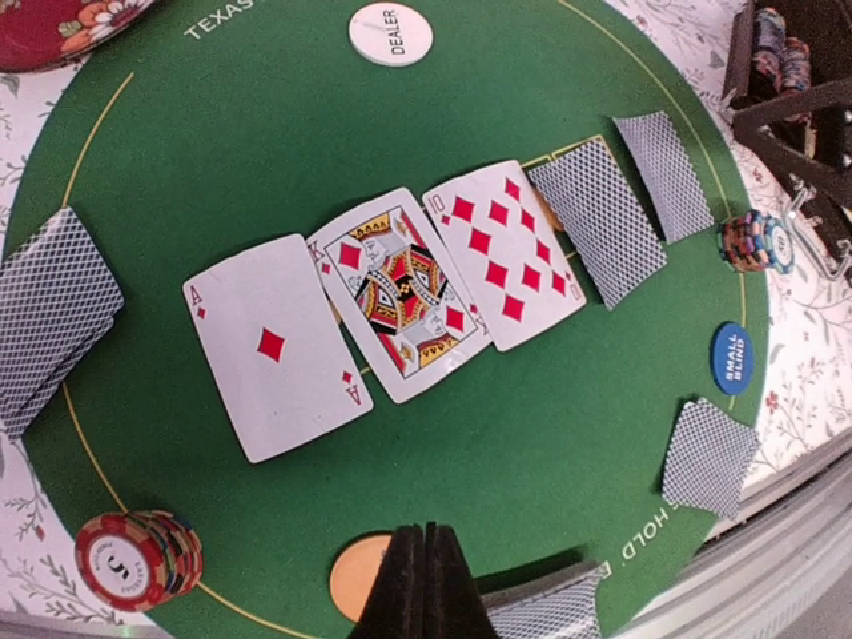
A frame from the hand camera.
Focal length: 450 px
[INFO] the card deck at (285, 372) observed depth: 18.2 centimeters
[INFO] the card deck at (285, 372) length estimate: 8.4 centimeters
